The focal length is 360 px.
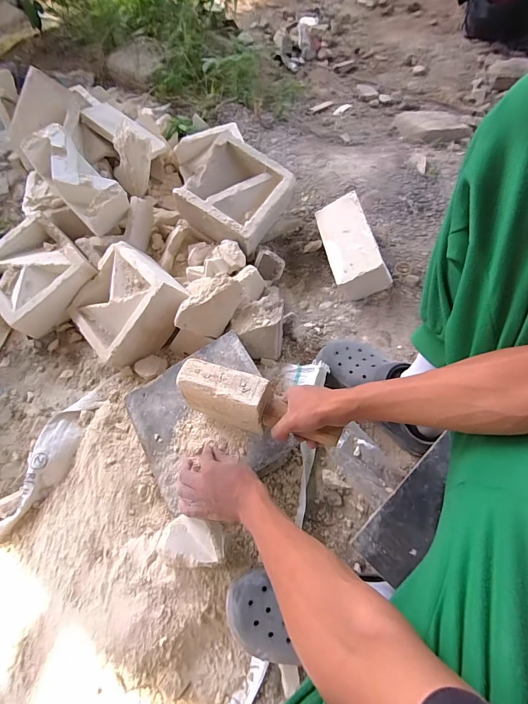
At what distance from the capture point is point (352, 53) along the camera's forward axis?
1.614m

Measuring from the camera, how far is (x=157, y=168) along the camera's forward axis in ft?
3.133

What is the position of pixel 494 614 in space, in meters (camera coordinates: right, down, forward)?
(0.170, 0.194, 0.262)

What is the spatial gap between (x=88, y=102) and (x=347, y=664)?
1.278 m

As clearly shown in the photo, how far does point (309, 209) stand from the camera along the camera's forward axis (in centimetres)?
91.5

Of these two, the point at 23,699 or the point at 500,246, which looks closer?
the point at 500,246

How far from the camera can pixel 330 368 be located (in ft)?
2.126

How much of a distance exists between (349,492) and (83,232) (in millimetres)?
812

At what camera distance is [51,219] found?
815 millimetres

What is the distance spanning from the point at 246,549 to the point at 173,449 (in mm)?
197

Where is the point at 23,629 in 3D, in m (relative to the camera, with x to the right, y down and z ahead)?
(-0.361, 0.416, 0.533)

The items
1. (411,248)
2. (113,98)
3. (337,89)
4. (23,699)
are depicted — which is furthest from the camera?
(337,89)

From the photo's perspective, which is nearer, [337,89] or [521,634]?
[521,634]

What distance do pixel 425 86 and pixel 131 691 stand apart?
2049 millimetres

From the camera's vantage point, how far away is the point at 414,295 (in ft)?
2.543

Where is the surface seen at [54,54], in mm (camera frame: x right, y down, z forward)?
(-724, -1028, 1231)

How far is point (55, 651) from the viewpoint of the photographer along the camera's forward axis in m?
0.513

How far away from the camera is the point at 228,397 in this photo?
0.501 meters

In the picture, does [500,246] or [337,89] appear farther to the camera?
[337,89]

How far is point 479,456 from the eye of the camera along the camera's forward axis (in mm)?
379

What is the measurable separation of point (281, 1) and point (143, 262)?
184.0 centimetres

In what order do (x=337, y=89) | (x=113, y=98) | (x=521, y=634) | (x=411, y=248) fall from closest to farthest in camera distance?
(x=521, y=634) → (x=411, y=248) → (x=113, y=98) → (x=337, y=89)

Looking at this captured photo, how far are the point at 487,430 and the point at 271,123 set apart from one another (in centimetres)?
105.8
